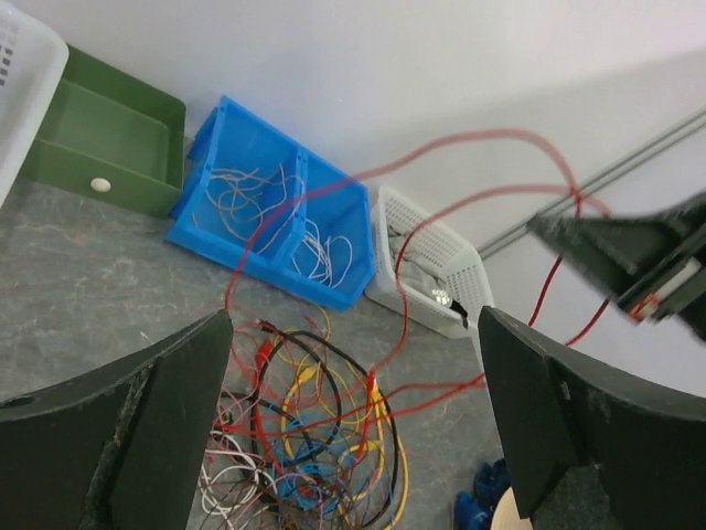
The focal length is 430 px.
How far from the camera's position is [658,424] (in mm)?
60

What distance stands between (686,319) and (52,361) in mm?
550

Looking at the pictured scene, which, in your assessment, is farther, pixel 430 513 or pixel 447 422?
pixel 447 422

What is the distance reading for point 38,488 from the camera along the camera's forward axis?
0.202ft

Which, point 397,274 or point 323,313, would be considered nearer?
point 323,313

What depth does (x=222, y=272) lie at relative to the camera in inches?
24.92

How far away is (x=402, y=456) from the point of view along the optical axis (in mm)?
691

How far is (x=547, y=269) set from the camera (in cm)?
101.2

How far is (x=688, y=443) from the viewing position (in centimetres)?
5.4

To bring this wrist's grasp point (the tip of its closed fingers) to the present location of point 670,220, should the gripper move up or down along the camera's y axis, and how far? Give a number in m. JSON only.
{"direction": "up", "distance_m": 0.049}

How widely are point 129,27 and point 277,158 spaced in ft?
0.908

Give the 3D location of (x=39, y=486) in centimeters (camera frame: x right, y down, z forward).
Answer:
(-4.6, 3.2, 6.1)

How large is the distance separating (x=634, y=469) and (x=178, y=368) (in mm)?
95

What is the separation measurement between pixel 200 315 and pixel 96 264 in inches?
5.40

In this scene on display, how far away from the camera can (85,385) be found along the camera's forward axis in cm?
8.3

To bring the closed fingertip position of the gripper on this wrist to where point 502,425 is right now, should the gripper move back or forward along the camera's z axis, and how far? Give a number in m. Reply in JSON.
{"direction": "back", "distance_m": 0.024}

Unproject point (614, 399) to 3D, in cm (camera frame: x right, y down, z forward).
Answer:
(4.3, 2.2, 7.2)

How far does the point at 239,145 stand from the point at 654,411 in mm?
733

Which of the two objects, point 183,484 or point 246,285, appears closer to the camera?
point 183,484

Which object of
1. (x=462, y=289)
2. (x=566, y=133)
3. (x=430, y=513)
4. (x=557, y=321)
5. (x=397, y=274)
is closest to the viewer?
(x=430, y=513)

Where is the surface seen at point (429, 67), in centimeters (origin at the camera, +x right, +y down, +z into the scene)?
(11.7, -33.0, 71.4)

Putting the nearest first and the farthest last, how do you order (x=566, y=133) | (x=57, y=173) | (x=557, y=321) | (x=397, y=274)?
(x=57, y=173) → (x=397, y=274) → (x=566, y=133) → (x=557, y=321)

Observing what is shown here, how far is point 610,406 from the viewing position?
72 mm

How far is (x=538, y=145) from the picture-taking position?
0.880 m

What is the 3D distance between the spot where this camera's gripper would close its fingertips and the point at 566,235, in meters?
0.219

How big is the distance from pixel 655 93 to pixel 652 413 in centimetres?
97.9

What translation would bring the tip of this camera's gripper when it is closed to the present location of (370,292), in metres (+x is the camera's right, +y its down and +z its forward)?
(0.022, 0.030, 0.674)
